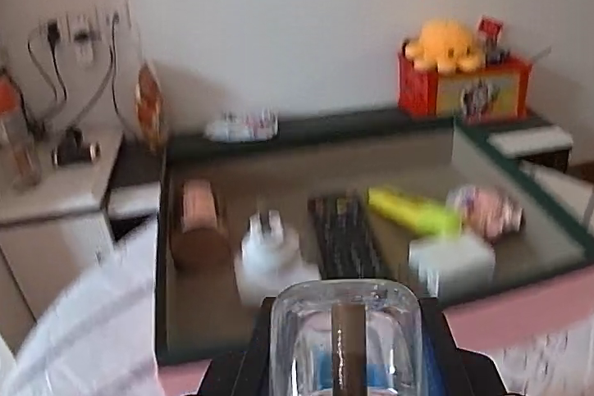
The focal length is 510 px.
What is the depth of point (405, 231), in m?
0.397
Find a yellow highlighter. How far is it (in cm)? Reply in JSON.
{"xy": [423, 217], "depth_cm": 37.7}
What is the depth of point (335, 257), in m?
0.352
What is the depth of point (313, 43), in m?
1.346
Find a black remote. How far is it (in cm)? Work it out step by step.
Pixel: (346, 239)
Edges: (318, 243), (373, 232)
Size in pixels = √((373 − 318)² + (243 − 232)²) = 56 px
Actual size ≈ 4.2 cm
Depth = focal length × actual size ÷ size in pixels = 510 × 4.2 ÷ 56 = 38.2 cm
